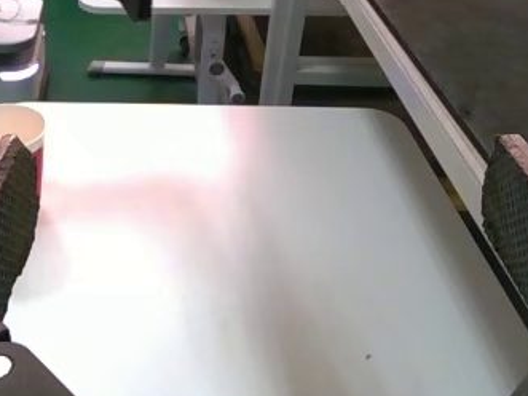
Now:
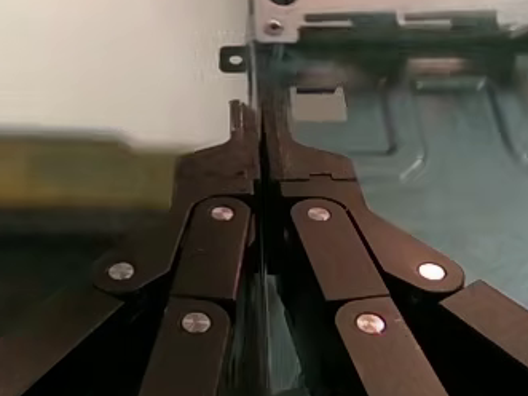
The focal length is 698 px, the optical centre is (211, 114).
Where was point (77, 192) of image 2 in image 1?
out of view
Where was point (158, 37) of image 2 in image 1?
[199, 384]
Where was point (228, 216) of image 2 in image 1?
on the gripper
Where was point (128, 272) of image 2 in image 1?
on the gripper
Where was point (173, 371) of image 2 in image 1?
on the gripper
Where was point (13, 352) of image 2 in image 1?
on the gripper
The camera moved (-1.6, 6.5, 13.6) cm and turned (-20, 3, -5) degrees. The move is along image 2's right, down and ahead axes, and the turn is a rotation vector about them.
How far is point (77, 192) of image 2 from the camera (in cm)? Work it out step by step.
Same point in image 1: out of view, so can't triangulate
Depth ≈ 35.3 cm
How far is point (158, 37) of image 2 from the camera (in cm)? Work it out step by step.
Same point in image 1: (199, 384)
Lens distortion: small
Corrected for the turn = (199, 384) rotated by (20, -3, 5) degrees = (152, 125)
Shift in y = 125 − 37 = 88 px
Pixels from centre = 125 − 114 = 11 px
Depth = (focal length × move down − pixels from centre × move ahead) ÷ shift = (698 × 6.5 − 11 × 13.6) ÷ 88 = (4537 − 149.6) ÷ 88 = 4387.4 ÷ 88 = 49.9 cm
